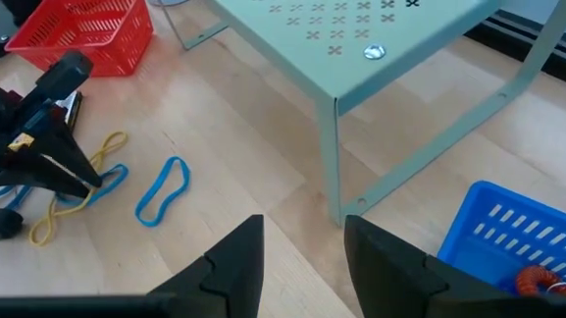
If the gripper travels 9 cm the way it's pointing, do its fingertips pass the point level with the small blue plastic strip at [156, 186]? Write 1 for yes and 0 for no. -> 0
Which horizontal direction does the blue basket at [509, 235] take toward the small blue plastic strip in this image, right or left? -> left
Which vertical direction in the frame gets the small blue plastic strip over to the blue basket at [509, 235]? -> down
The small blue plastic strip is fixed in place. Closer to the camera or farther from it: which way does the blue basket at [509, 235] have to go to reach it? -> farther
